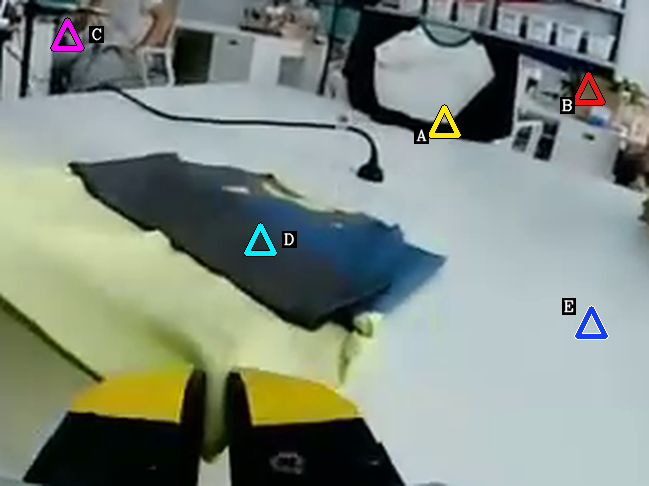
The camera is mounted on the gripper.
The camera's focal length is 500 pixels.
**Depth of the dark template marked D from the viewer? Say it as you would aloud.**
Forty-one centimetres

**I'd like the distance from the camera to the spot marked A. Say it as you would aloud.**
One hundred twenty centimetres

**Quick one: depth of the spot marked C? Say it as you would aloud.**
Two hundred twenty-eight centimetres

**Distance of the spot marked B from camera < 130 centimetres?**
No

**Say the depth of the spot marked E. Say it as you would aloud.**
Forty-one centimetres

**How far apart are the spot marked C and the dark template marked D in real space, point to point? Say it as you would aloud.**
Two hundred fifty-six centimetres

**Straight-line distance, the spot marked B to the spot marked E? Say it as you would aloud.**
Two hundred ninety-one centimetres

